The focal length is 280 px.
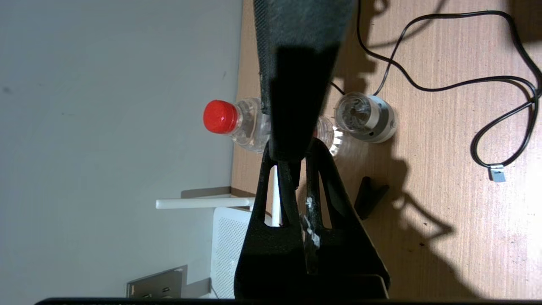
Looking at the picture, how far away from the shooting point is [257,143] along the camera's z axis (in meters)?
0.32

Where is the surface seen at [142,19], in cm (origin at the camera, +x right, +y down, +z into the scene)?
(-19.0, -20.4, 40.9)

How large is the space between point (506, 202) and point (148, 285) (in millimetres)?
483

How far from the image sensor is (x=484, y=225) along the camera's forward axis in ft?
1.01

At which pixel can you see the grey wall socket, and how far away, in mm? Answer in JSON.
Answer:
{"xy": [156, 284], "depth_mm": 428}

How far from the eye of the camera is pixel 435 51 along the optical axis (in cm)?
35.2

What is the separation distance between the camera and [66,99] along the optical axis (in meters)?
0.34

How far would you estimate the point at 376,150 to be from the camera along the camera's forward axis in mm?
395

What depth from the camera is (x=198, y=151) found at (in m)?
0.50

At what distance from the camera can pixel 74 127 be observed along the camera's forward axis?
34.5 cm

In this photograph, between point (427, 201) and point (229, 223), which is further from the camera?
point (229, 223)

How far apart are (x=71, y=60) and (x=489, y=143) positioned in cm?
51.0

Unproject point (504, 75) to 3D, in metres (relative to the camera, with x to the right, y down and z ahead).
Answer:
(0.265, -0.091, 0.305)

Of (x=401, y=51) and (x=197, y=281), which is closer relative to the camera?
(x=401, y=51)

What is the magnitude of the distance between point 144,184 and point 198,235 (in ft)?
0.47

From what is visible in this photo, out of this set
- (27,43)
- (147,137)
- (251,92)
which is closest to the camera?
(27,43)

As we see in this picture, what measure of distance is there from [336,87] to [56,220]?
0.42 meters

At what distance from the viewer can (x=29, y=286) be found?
31.4 cm
